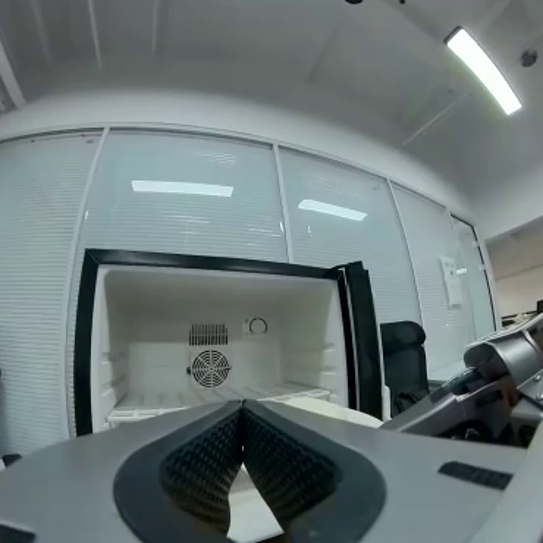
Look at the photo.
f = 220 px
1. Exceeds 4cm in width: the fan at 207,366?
yes
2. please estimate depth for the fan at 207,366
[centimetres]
44.1cm, roughly.
